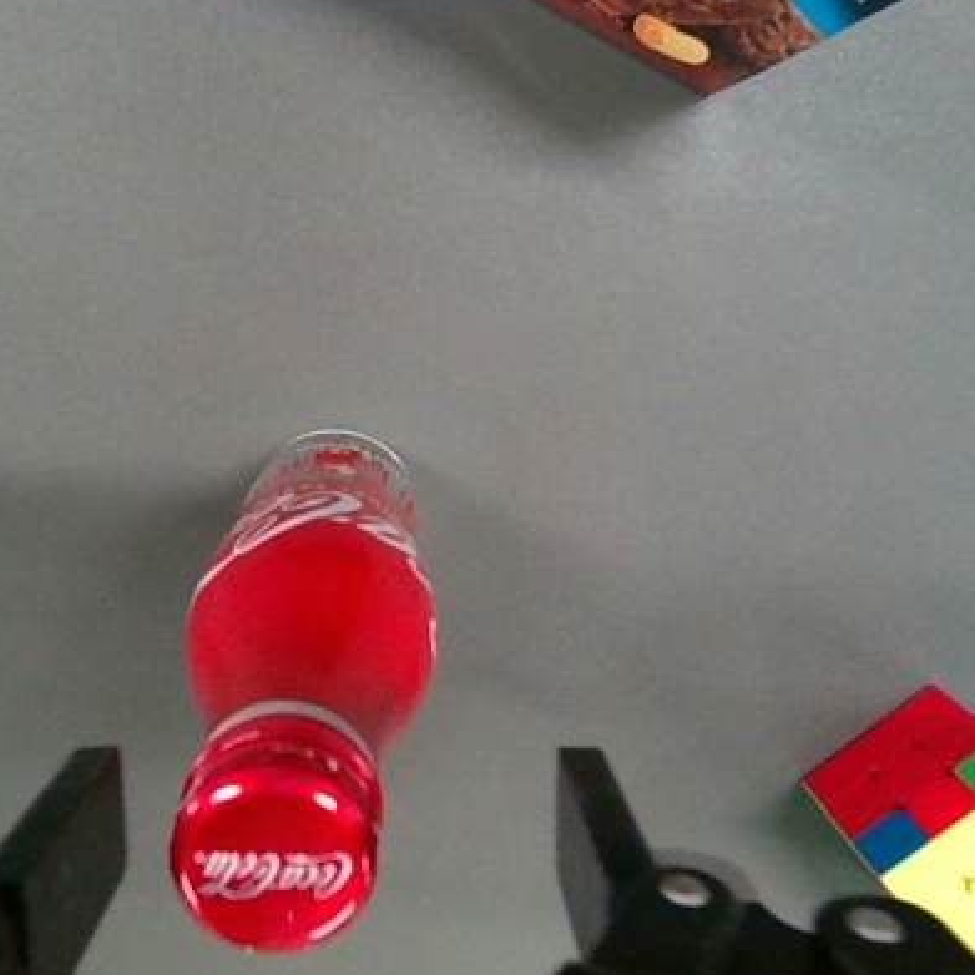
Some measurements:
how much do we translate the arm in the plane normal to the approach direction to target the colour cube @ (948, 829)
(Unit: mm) Right by 168 mm, then down by 68 mm.
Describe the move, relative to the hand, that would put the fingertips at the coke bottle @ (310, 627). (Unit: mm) Left by 3 mm, then up by 23 mm, then forward by 10 mm.
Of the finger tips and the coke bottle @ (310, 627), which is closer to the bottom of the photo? The finger tips.
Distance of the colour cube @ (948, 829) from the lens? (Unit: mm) Roughly 269 mm.
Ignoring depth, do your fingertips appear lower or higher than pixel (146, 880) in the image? Higher.
